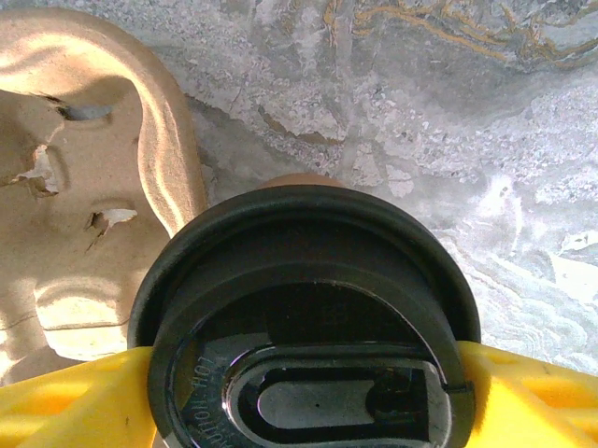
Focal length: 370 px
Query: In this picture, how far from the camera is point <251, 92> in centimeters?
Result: Its depth is about 15.7 cm.
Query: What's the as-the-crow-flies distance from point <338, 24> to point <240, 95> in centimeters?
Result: Roughly 5.0 cm in a straight line.
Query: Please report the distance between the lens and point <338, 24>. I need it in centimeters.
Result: It's roughly 14.8 cm from the lens.
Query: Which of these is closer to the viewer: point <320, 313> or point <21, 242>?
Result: Going with point <320, 313>.
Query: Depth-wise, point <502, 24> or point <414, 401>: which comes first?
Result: Point <414, 401> is the nearer one.
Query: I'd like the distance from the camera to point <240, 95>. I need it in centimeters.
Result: Somewhere near 15.7 cm.
